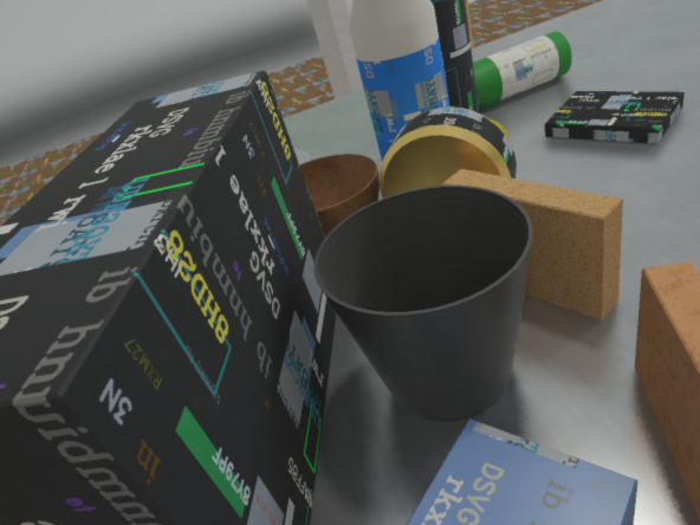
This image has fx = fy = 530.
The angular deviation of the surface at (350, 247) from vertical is 10°.
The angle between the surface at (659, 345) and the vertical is 0°.
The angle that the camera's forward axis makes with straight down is 57°.
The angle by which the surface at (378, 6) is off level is 66°.
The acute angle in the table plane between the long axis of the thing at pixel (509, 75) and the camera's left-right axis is 20°.
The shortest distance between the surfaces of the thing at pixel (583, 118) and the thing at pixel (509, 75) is 2 inches.
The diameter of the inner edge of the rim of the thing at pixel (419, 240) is 4 inches.
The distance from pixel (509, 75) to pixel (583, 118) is 4 inches.
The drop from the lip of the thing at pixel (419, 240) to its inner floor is 3 inches.
